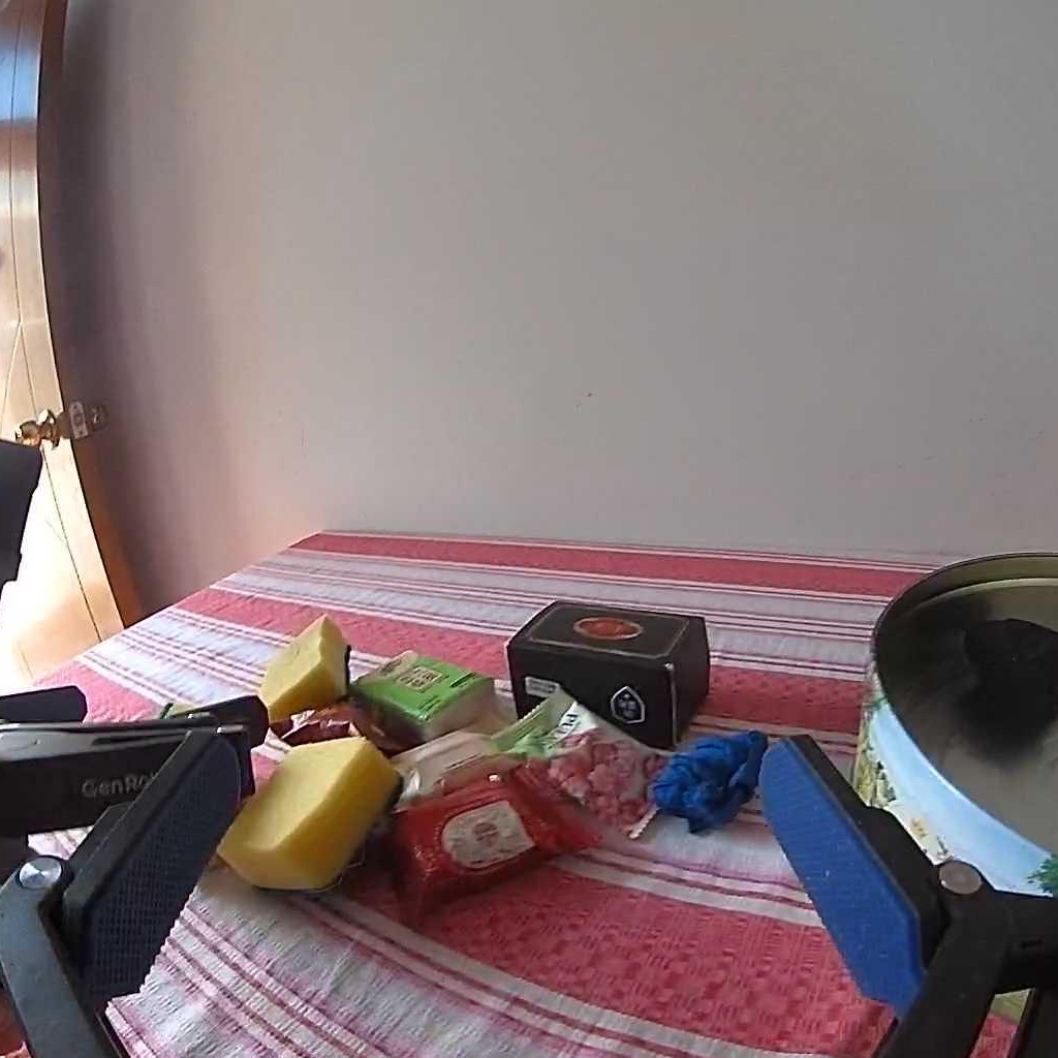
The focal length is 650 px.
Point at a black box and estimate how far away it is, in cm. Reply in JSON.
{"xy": [636, 665], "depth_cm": 27.8}
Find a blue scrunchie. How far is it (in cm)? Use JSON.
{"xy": [706, 782], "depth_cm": 23.7}
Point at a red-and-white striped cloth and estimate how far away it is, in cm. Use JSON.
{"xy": [648, 1010], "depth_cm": 15.6}
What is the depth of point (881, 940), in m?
0.060
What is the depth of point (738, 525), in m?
0.495
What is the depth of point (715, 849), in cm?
21.7
